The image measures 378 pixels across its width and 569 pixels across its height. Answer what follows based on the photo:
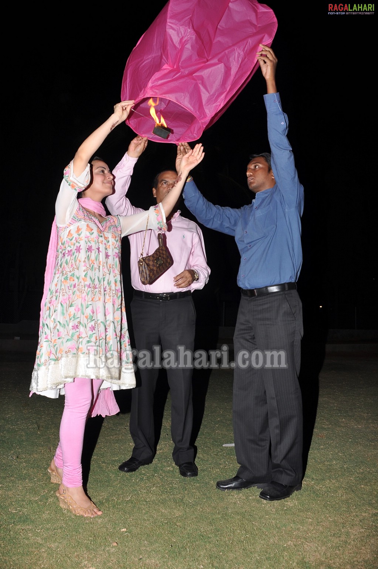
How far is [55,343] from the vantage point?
250 centimetres

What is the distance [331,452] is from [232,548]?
1715 millimetres

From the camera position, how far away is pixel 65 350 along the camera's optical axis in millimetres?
2457

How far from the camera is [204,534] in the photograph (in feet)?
7.36

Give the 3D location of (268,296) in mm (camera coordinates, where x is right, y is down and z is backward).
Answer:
(489, 73, -2908)

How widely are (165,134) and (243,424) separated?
6.06 ft

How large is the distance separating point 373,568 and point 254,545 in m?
0.50

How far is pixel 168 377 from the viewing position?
130 inches

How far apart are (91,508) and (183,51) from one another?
2.42 m

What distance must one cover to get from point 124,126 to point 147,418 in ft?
27.3

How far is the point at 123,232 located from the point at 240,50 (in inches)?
48.0

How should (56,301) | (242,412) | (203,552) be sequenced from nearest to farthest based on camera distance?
(203,552)
(56,301)
(242,412)

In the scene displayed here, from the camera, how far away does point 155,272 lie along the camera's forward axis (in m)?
3.12

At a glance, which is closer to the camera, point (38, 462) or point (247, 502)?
point (247, 502)

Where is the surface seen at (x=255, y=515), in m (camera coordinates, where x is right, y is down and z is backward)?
(0.34, 1.20, -2.46)

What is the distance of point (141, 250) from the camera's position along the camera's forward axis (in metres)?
3.41

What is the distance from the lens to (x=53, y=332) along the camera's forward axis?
2.51 m

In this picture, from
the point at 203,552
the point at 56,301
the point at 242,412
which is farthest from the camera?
the point at 242,412

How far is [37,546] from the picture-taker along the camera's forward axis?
6.89 feet

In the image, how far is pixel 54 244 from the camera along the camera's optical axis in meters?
2.63

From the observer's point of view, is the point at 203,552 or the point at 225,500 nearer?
the point at 203,552

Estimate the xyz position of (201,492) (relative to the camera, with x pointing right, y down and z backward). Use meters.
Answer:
(0.07, 1.22, -2.77)

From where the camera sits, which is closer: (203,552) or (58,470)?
(203,552)
